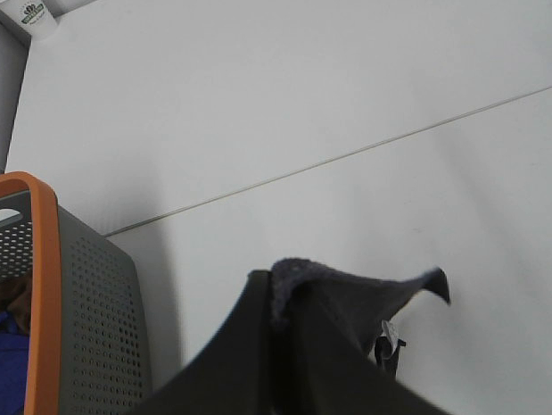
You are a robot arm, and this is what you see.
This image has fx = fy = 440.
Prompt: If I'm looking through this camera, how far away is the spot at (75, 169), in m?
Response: It's 0.720 meters away.

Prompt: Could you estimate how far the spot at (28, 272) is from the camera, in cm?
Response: 54.9 centimeters from the camera.

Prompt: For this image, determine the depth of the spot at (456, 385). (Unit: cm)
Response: The camera is 41.9 centimeters from the spot at (456, 385).

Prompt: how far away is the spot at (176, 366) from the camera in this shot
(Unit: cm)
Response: 51.3 centimeters, roughly.

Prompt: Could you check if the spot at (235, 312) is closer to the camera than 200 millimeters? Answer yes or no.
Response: yes

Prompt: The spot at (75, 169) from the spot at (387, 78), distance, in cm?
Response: I get 51.0 centimeters.

